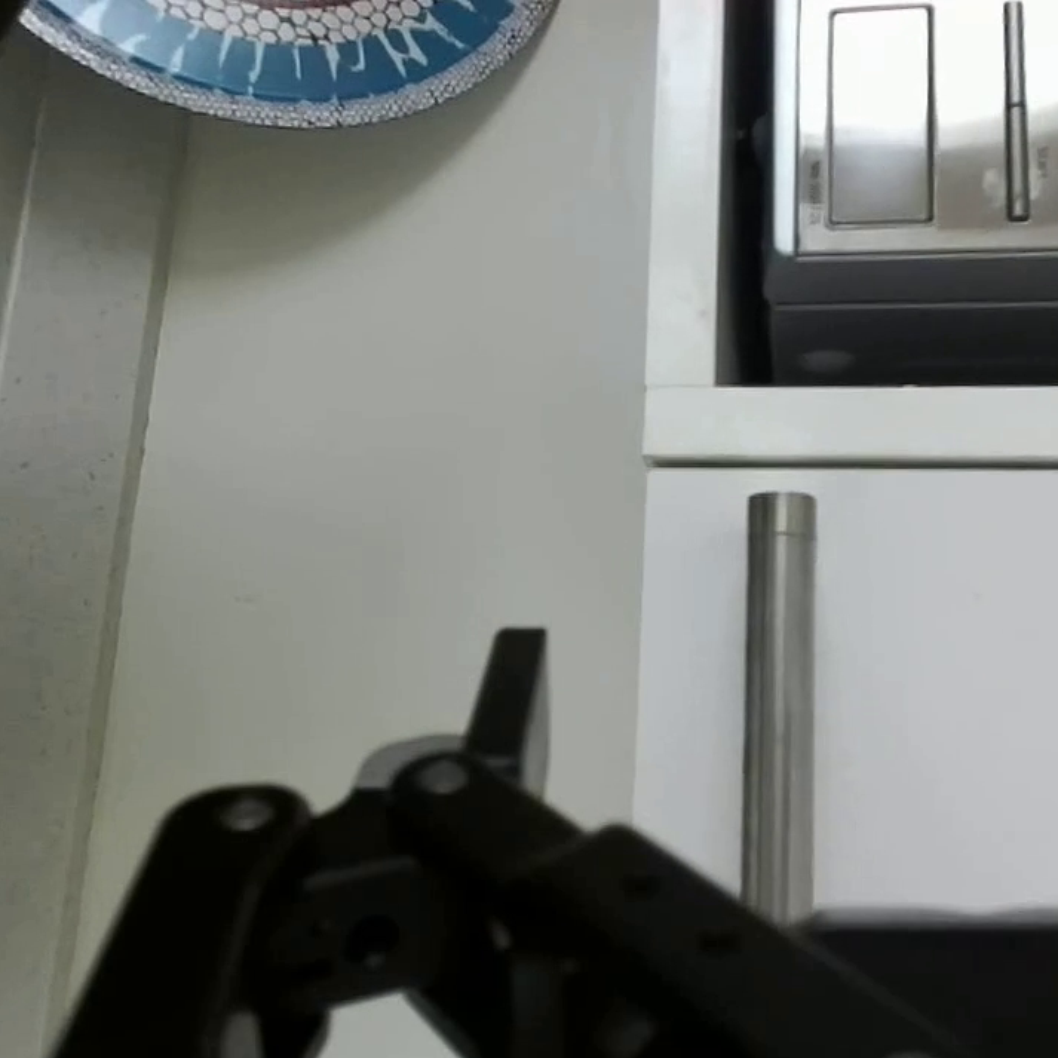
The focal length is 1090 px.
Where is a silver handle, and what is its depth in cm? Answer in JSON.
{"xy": [779, 698], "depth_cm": 23.9}
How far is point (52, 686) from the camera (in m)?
0.68
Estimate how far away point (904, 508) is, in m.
0.27
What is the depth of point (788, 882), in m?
0.24
